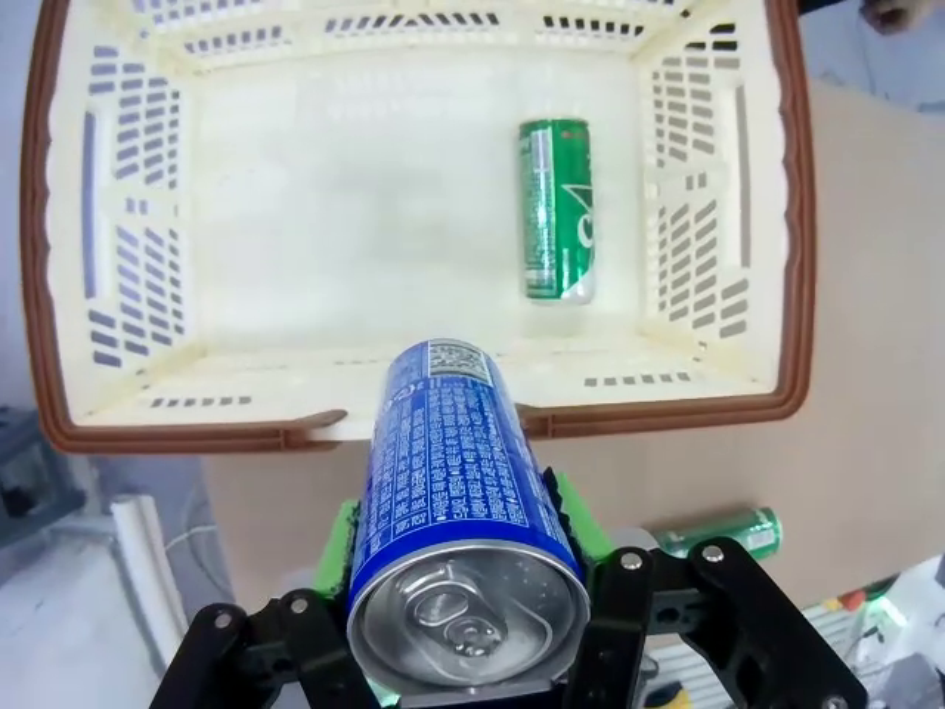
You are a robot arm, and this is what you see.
greater camera distance (the green can at pixel (557, 211), the blue can at pixel (451, 460)) ... The green can
estimated width of the green can at pixel (557, 211) ... 2.0 in
depth reading for the basket at pixel (790, 222) ... 8.6 in
